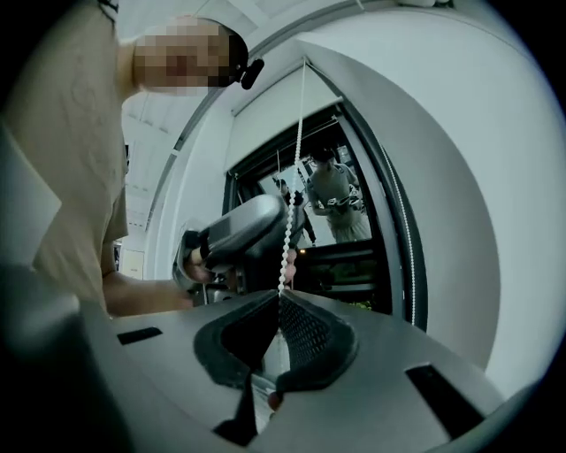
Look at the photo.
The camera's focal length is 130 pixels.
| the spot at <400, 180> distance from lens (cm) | 26 |
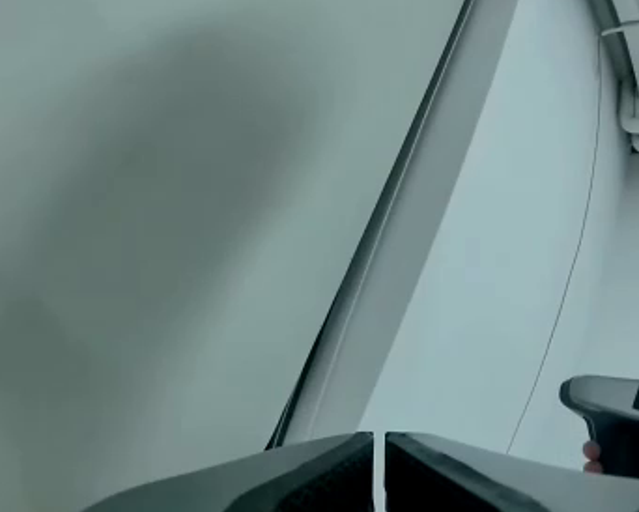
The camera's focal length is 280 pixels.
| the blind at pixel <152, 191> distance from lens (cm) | 36 |
